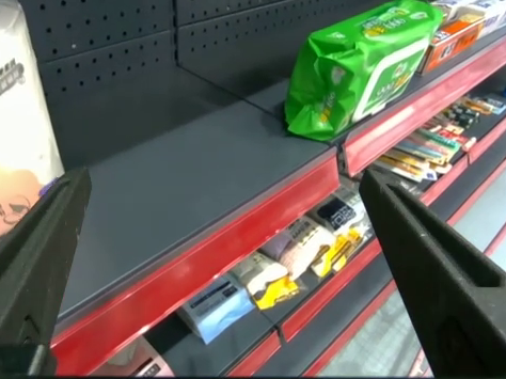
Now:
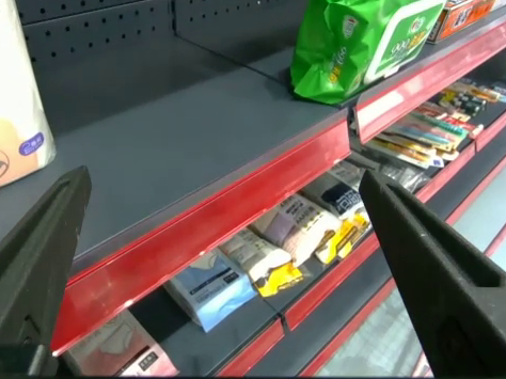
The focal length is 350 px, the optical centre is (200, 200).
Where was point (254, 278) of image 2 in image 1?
[252, 291]
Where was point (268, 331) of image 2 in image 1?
[265, 342]
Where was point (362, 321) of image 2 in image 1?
[358, 329]
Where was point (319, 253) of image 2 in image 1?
[315, 267]
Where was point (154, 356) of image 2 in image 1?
[157, 367]
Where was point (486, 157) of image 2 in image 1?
[480, 167]
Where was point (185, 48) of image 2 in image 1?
[186, 79]
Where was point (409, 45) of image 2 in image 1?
[394, 86]
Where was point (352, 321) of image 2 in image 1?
[348, 329]
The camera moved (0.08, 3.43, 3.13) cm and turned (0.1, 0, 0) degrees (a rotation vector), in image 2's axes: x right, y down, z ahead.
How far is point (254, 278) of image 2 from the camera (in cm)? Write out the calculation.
Same point in image 1: (252, 291)
Lens distortion: small
Without the rotation = (252, 291) rotated by (-0.1, 0, 0) degrees = (252, 292)
Parallax in y = 292 − 278 = 14 px
Pixels from centre = 292 − 200 = 92 px
Depth = (focal length × move down − pixels from centre × move ahead) ÷ parallax = (350 × 3.43 − 92 × 3.13) ÷ 14 = (1200.5 − 287.96) ÷ 14 = 912.54 ÷ 14 = 65.2 cm
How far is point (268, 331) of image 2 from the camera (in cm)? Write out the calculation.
Same point in image 1: (265, 342)
Lens distortion: small
Without the rotation = (265, 342) rotated by (-0.1, 0, 0) degrees = (265, 343)
Parallax in y = 343 − 331 = 12 px
Pixels from centre = 343 − 200 = 143 px
Depth = (focal length × move down − pixels from centre × move ahead) ÷ parallax = (350 × 3.43 − 143 × 3.13) ÷ 12 = (1200.5 − 447.59) ÷ 12 = 752.91 ÷ 12 = 62.7 cm
